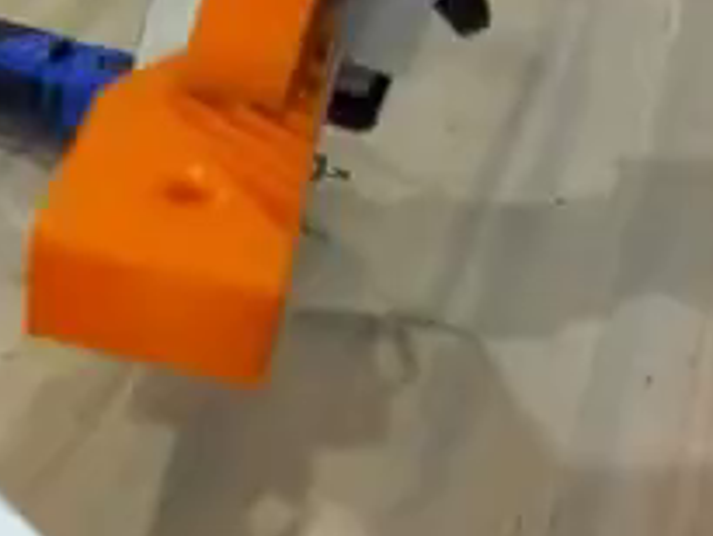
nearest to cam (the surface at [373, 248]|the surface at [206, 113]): The surface at [206, 113]
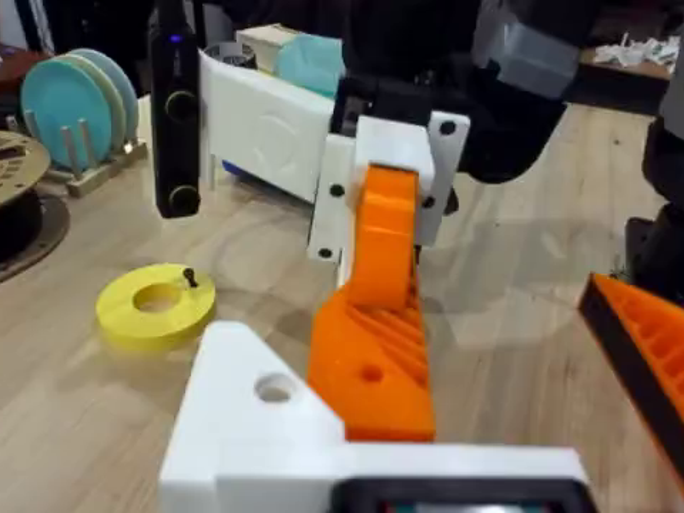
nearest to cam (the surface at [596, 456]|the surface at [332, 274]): The surface at [596, 456]
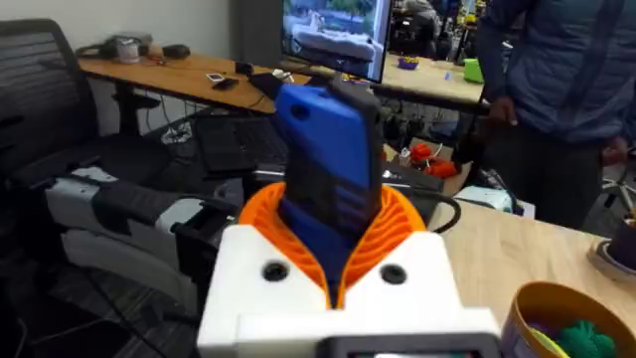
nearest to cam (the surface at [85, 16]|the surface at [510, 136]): The surface at [510, 136]
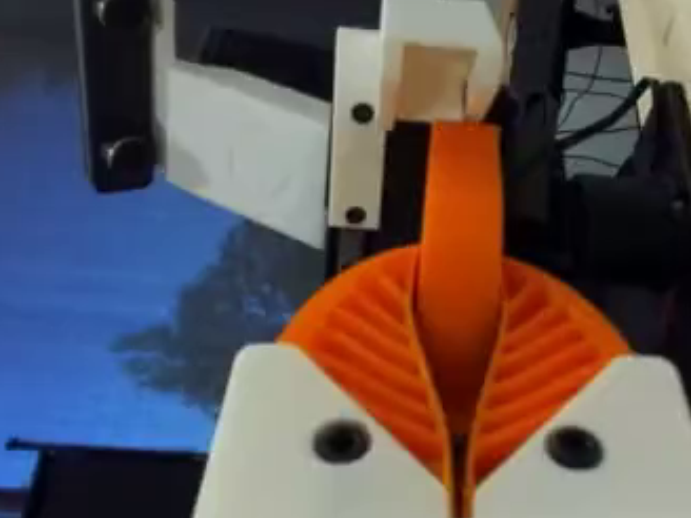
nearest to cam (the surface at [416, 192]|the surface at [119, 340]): The surface at [416, 192]
